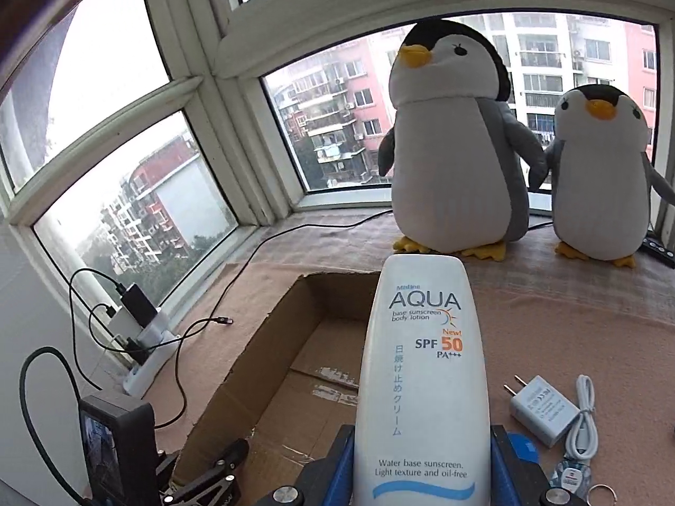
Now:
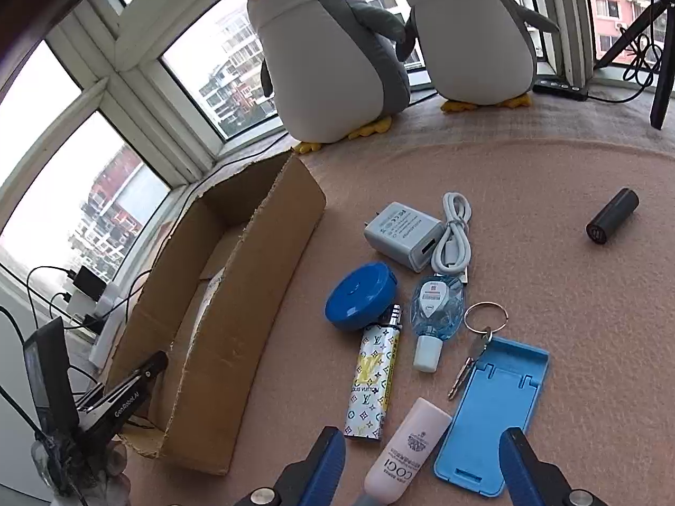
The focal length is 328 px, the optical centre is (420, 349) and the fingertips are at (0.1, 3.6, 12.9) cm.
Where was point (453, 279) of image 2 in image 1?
[583, 465]
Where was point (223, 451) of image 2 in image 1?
out of view
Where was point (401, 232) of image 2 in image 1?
[547, 414]
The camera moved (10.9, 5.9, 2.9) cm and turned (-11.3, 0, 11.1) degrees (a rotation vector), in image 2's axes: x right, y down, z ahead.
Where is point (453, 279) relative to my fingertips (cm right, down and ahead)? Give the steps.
In image 1: (583, 465)
Lens distortion: too large to triangulate
Depth by eye ≈ 18.3 cm
Right of the camera = (x - centre x) × depth / focal length = (453 - 420) × 18.3 / 328 = 1.8 cm
Down from the camera = (y - centre y) × depth / focal length = (279 - 349) × 18.3 / 328 = -3.9 cm
Offset = (right, down, depth) - fingertips = (1.8, -3.9, 18.3) - (0.1, 3.6, 12.9) = (1.7, -7.5, 5.4) cm
If I closed now, would that point be between the fingertips? no
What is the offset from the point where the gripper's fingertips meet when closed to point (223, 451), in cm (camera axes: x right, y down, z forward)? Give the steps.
In image 1: out of view, so can't triangulate
Depth by eye ≈ 18.4 cm
Right of the camera ≈ -13.3 cm
Down from the camera ≈ 6.9 cm
Offset = (right, down, depth) - fingertips = (-13.3, 6.9, 18.4) - (0.1, 3.6, 12.9) = (-13.4, 3.3, 5.5) cm
If I closed now, would that point be between the fingertips? no
